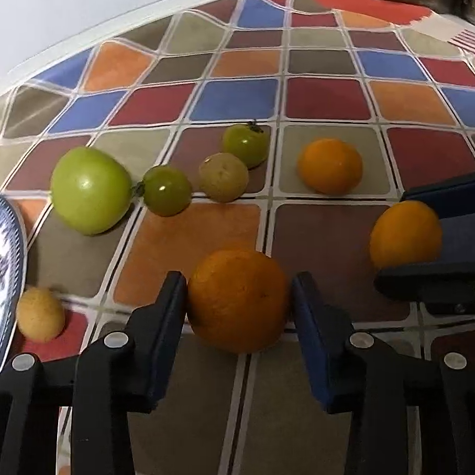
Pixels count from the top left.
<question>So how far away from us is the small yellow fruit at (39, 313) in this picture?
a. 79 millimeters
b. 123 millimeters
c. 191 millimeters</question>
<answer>b.</answer>
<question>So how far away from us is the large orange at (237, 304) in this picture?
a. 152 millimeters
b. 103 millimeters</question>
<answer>b.</answer>
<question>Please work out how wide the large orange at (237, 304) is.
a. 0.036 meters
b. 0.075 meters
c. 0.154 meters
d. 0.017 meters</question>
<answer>a.</answer>
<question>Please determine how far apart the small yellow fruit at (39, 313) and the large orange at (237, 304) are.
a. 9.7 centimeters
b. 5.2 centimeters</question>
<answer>a.</answer>
